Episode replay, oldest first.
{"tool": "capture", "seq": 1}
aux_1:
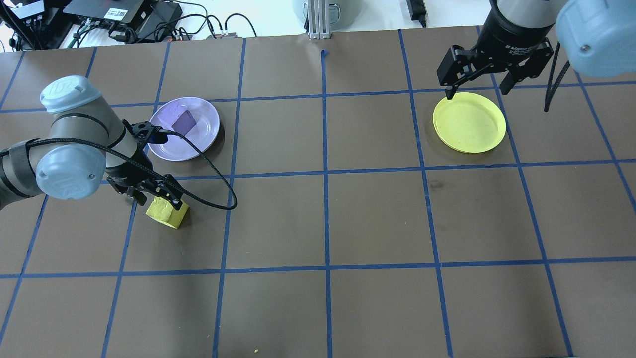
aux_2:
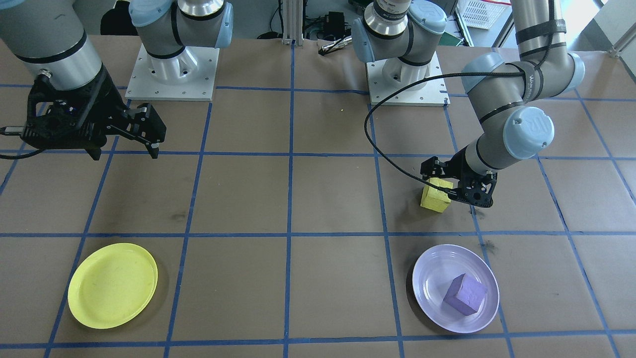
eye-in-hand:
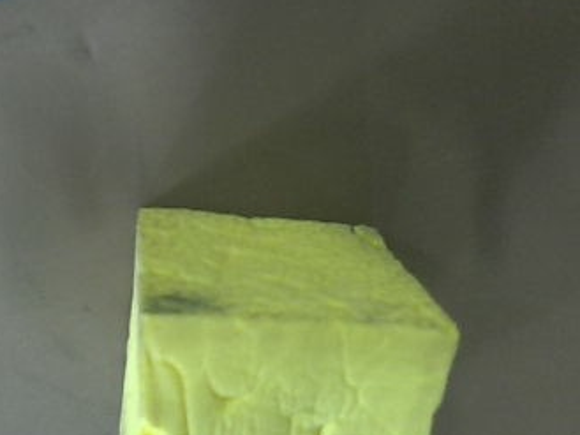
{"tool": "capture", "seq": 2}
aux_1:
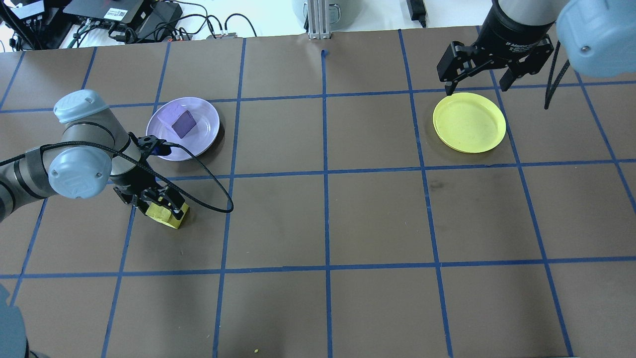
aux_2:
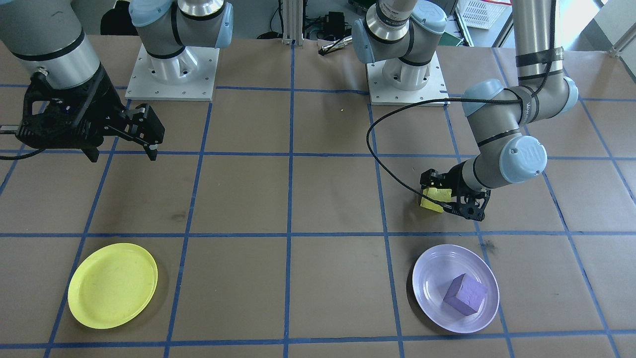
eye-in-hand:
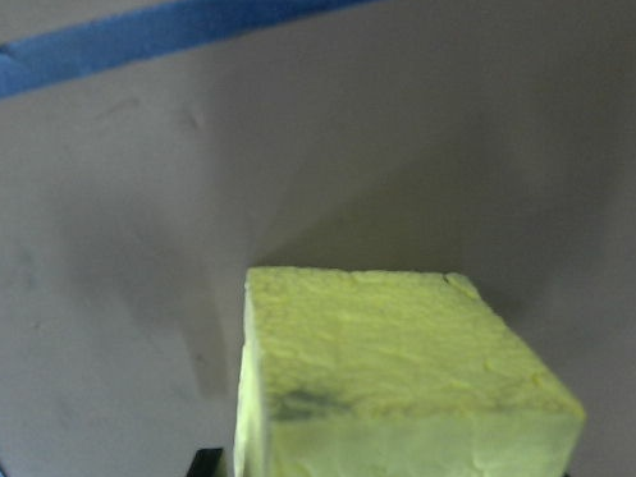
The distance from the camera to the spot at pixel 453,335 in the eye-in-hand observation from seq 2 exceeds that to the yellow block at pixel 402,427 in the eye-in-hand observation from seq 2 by 3 cm.
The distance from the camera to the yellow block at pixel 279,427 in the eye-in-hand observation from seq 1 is 15 cm.
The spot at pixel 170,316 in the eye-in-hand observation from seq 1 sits 14 cm from the camera.
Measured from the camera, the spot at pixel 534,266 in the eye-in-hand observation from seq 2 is 16 cm away.
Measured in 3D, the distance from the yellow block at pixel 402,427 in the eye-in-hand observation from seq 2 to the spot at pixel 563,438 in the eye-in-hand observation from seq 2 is 3 cm.
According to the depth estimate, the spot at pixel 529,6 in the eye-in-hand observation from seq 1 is 19 cm from the camera.
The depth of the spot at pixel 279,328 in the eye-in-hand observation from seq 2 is 12 cm.
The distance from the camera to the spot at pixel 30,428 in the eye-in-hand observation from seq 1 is 21 cm.
